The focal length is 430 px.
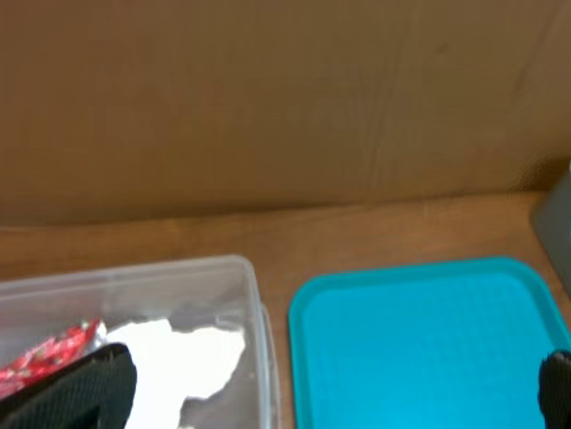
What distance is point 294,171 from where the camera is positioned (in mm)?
515

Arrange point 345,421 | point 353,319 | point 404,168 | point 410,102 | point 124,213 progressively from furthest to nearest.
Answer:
point 124,213 → point 404,168 → point 353,319 → point 410,102 → point 345,421

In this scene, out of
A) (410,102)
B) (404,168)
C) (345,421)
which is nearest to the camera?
(345,421)

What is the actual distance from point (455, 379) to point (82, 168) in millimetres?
460

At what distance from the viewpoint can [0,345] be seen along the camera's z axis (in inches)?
18.21

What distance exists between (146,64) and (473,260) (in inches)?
16.04

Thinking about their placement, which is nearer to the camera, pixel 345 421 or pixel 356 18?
pixel 356 18

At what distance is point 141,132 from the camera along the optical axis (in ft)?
1.498

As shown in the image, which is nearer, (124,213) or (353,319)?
(353,319)

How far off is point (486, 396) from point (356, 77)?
0.348 meters

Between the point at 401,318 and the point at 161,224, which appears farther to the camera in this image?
the point at 161,224

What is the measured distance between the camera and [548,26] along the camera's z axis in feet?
1.214

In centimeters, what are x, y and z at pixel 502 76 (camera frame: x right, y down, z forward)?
(22.4, -14.3, 41.3)

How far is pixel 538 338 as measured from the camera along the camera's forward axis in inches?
17.34

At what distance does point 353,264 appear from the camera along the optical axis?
1.675ft

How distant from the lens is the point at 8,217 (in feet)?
1.828

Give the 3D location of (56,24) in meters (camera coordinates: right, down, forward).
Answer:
(-0.180, -0.151, 0.361)

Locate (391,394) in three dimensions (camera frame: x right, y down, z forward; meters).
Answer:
(0.107, 0.182, 0.417)

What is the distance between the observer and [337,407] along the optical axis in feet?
1.357

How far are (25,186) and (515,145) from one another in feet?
1.897

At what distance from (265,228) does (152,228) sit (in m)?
0.141

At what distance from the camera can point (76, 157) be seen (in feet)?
1.581

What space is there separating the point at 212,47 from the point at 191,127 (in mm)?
97
